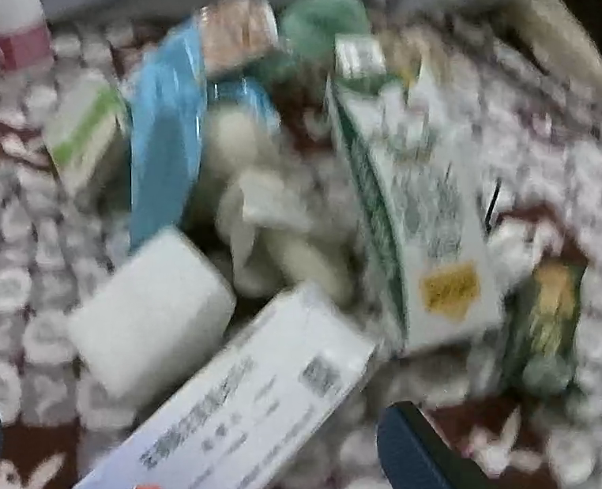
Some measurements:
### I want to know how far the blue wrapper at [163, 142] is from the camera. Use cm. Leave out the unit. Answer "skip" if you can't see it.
16.5

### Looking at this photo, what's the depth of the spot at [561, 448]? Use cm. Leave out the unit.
18.3

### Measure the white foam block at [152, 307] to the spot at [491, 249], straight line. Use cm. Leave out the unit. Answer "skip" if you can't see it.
15.9

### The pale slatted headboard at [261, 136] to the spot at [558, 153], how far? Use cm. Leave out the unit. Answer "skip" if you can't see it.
skip

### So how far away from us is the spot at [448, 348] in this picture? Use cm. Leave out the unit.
21.7

